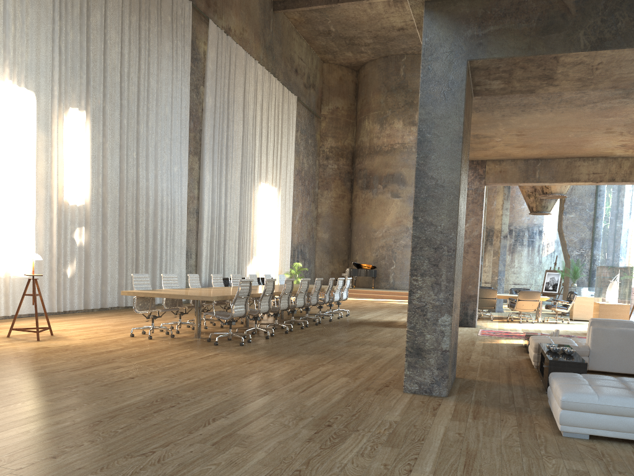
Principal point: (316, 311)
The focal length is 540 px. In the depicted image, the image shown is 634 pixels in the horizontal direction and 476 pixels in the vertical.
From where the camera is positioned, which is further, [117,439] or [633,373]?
[633,373]

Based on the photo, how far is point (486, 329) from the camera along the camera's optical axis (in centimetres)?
1245

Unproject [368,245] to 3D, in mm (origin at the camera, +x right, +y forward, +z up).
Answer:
(2565, 27319, 3337)

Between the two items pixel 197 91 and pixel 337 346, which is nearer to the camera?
pixel 337 346

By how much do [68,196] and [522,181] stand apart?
391 inches

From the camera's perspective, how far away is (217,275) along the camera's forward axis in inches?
452

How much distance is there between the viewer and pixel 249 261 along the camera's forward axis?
798 inches

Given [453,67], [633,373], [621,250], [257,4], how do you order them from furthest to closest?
1. [621,250]
2. [257,4]
3. [633,373]
4. [453,67]

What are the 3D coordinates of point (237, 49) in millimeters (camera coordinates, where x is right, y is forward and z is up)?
(-2692, 18408, 8867)

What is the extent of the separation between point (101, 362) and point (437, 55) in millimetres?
5006

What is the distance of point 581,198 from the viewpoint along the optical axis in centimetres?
1766

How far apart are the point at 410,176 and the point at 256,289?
17625 mm

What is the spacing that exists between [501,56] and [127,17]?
1110cm

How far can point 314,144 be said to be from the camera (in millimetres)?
26905

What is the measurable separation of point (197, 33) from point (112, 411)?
1510cm

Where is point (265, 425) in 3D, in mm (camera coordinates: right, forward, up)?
(-401, 4222, -882)

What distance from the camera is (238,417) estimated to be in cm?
441

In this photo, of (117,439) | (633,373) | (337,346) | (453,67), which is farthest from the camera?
(337,346)

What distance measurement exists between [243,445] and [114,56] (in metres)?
12.1

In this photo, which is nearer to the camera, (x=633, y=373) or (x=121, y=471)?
(x=121, y=471)

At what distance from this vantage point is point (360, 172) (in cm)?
2771

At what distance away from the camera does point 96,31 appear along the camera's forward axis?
1215 cm

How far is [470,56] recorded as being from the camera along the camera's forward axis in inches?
204
